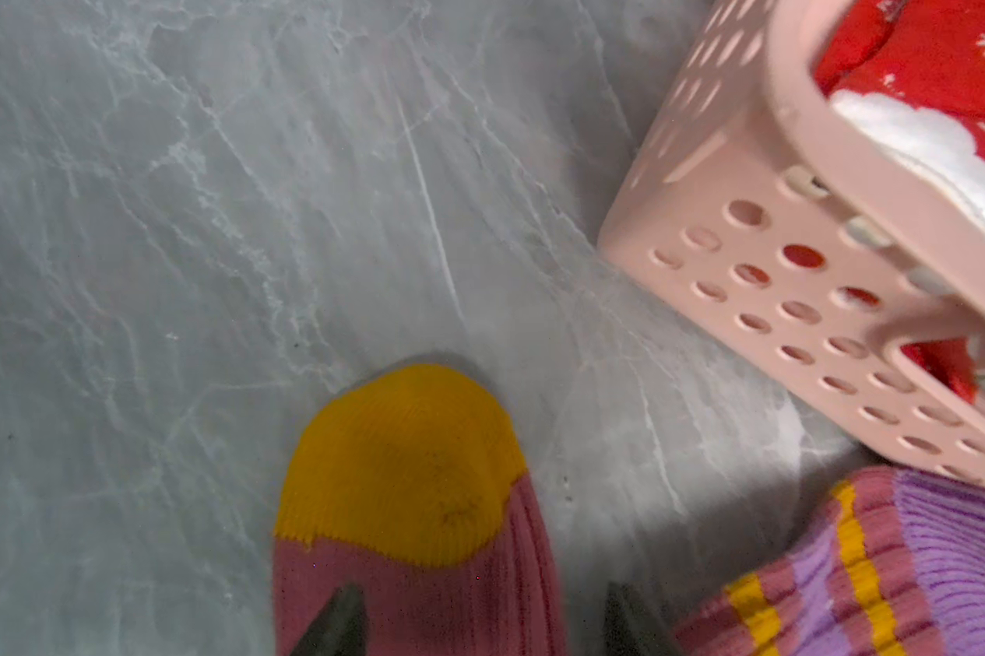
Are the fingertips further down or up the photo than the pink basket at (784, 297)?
Down
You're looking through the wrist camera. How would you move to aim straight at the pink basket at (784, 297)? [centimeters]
6.7cm right / 3.7cm up
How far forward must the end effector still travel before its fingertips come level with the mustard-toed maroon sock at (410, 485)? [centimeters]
3.0cm
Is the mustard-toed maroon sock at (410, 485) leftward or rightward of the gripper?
Left
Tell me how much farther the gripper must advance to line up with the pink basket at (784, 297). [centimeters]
4.8cm
